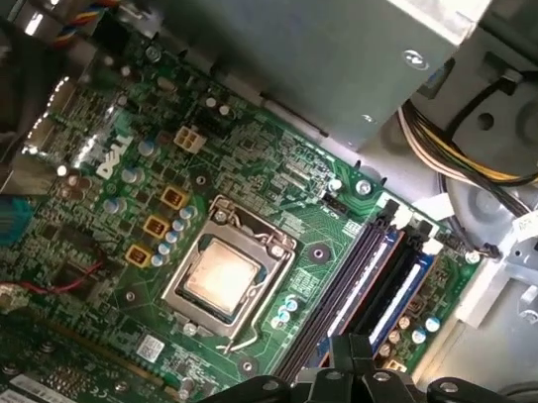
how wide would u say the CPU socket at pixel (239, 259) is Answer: 50 mm.
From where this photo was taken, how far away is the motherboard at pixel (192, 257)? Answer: 210 mm.
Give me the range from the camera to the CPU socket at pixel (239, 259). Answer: 209 mm.
